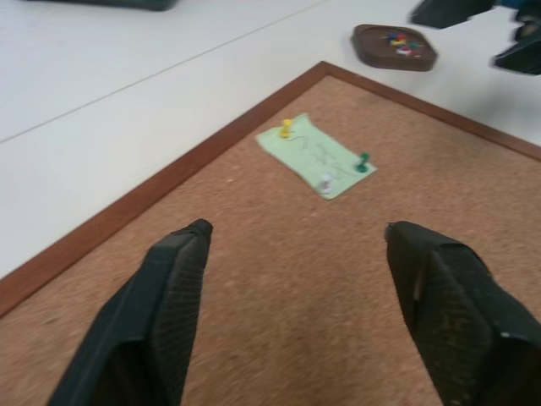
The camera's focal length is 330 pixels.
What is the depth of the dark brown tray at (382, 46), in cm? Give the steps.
Physical span ≈ 9.1 cm
Opposite edges: (354, 44), (435, 51)
Span in the image = √((435 − 354)² + (51 − 44)²) = 81 px
Depth = focal length × physical span / span in the image = 330 × 9.1 / 81 = 37.1 cm
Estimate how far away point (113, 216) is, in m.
0.190
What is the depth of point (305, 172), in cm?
22.4
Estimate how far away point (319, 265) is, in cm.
17.9
